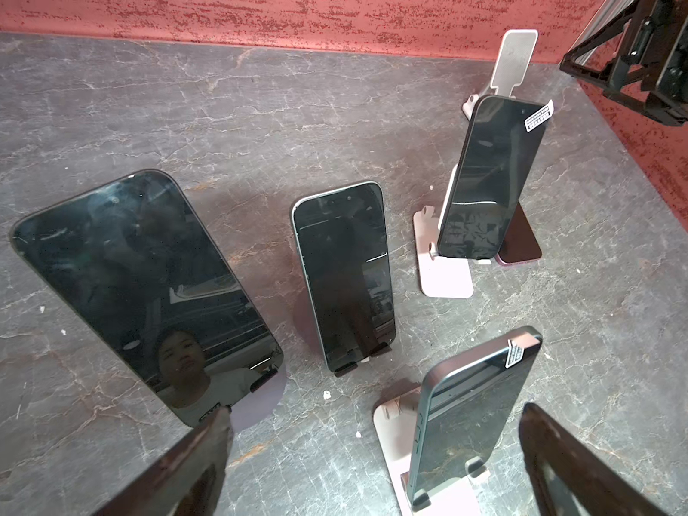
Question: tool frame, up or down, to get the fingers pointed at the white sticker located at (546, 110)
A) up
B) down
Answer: A

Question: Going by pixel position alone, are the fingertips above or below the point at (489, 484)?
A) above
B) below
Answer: A

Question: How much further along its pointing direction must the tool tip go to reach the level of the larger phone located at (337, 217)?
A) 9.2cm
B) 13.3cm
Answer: B

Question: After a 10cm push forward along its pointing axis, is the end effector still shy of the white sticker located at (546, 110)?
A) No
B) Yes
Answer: B

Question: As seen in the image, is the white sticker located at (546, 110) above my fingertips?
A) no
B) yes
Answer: B

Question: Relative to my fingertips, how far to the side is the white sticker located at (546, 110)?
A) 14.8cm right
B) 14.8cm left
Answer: A

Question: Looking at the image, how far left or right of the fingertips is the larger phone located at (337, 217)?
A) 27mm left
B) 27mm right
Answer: A

